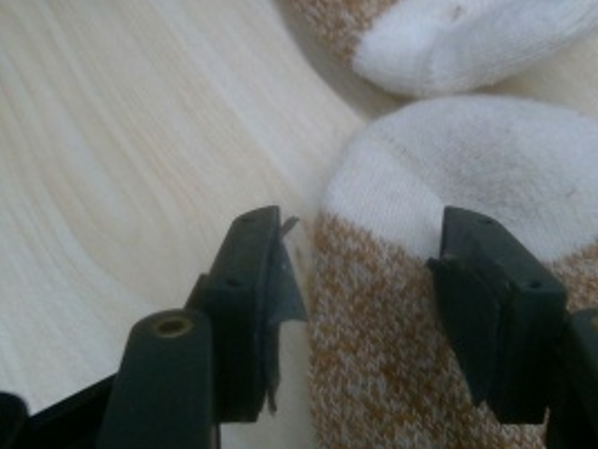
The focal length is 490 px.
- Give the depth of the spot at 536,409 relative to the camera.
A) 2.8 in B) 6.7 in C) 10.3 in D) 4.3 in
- A)
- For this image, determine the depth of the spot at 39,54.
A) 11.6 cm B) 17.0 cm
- B)
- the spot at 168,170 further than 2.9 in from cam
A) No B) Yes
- B)
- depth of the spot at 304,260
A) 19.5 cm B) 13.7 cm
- B)
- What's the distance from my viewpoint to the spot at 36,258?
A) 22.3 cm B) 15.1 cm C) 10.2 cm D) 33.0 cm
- B)
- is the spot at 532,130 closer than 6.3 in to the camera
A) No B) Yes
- B)
